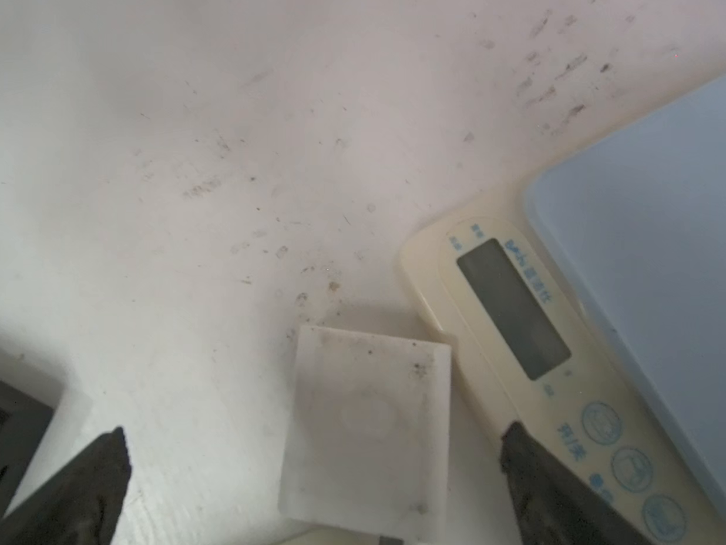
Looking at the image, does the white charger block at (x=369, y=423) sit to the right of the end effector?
Yes
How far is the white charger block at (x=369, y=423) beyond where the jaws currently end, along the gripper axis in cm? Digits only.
3
